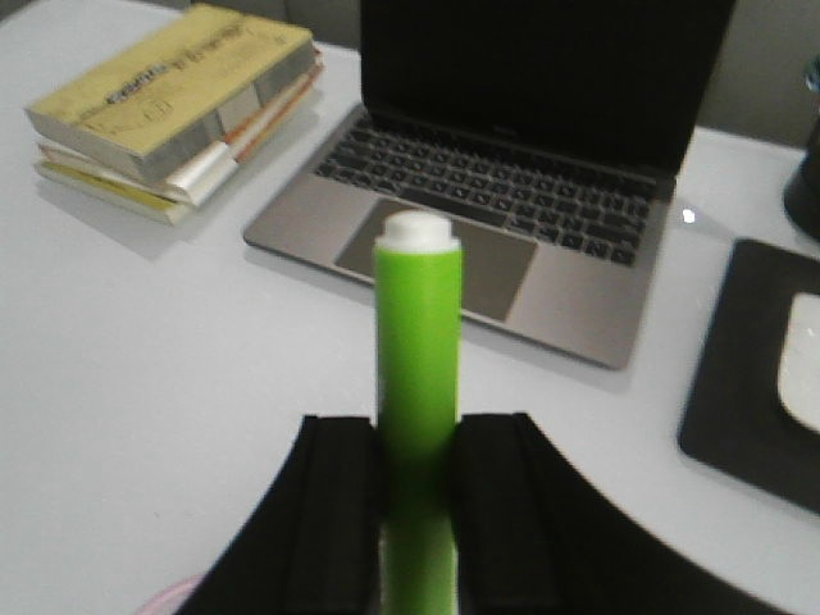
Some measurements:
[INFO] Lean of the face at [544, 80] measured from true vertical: 7°
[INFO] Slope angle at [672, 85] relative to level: 82°
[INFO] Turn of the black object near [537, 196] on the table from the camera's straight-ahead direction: 65°
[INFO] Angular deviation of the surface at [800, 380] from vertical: 80°
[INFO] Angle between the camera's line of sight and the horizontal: 50°
